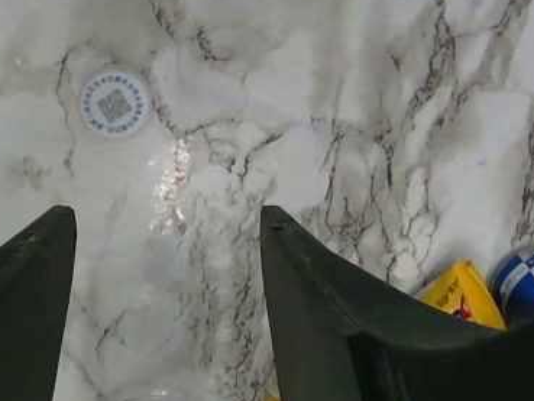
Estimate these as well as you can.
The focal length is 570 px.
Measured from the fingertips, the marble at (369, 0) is 0.15 m away.
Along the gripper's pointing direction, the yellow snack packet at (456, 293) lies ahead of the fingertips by 0.03 m.
